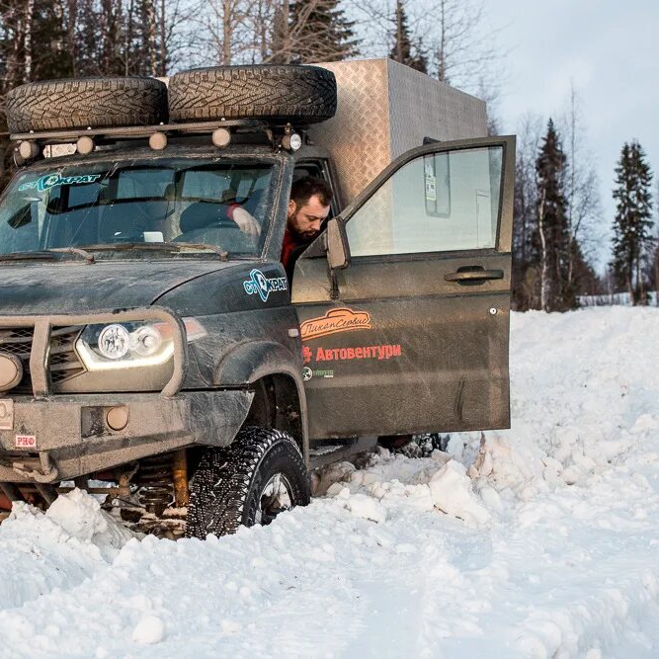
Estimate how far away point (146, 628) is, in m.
3.758
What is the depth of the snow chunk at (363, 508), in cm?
579.3
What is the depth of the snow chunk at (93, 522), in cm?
521.9
